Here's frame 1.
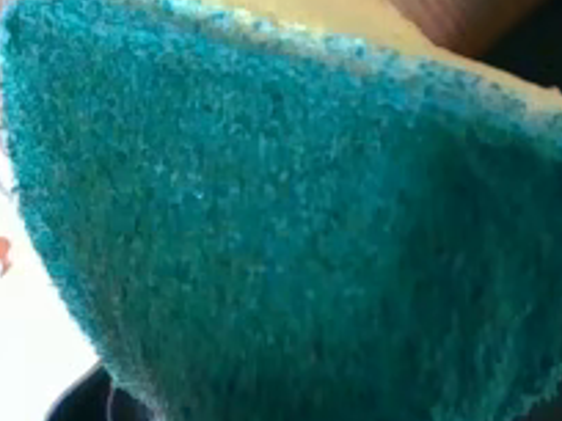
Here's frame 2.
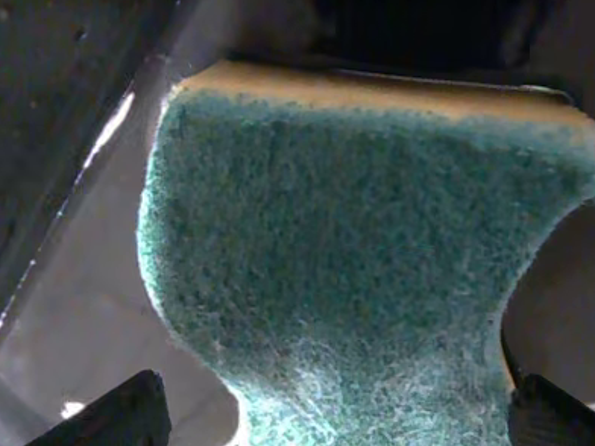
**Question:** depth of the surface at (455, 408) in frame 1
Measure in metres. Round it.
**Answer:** Somewhere near 0.07 m.

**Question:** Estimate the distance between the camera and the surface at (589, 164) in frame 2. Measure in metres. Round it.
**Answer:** It's 0.07 m away.

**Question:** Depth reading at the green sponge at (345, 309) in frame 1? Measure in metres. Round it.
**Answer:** Maybe 0.07 m.

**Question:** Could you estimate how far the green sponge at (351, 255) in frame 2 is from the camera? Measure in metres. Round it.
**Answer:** Looks like 0.08 m.

